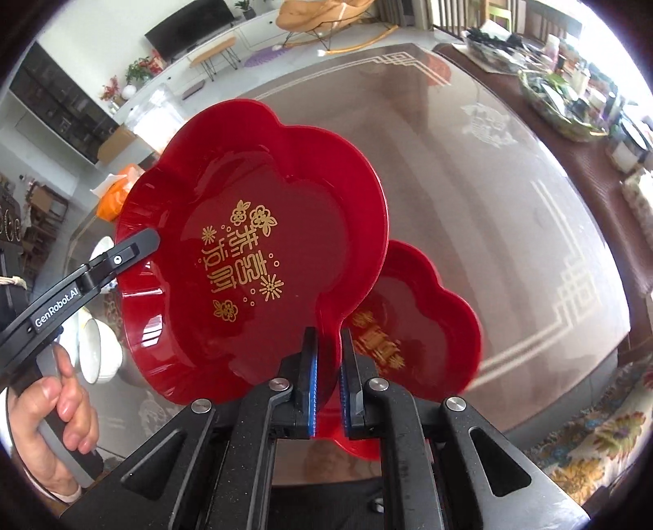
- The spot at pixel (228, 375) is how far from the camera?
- 0.148m
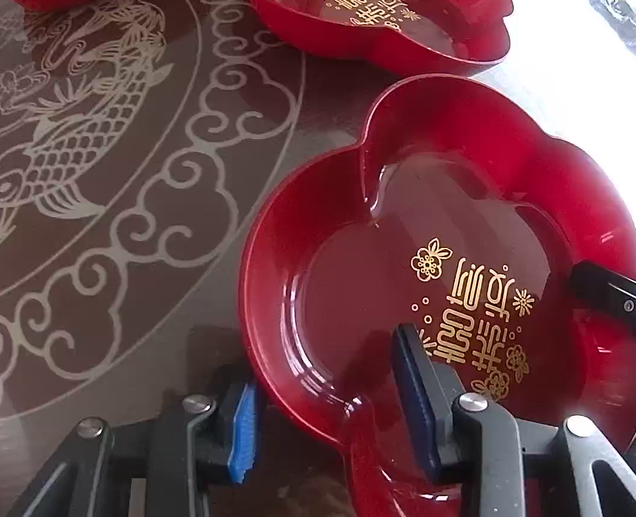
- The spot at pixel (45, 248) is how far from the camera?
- 0.121m
